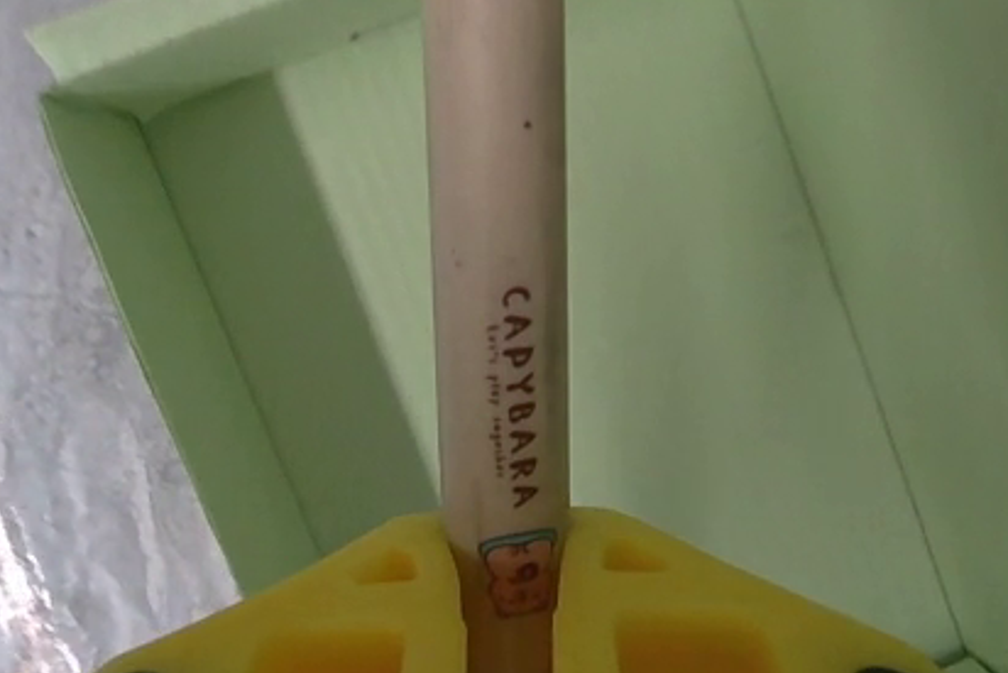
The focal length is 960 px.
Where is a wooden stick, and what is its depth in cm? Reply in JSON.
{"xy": [490, 57], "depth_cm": 7.1}
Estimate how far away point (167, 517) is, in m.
0.159
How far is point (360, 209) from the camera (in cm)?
15.9
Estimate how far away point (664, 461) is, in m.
0.167
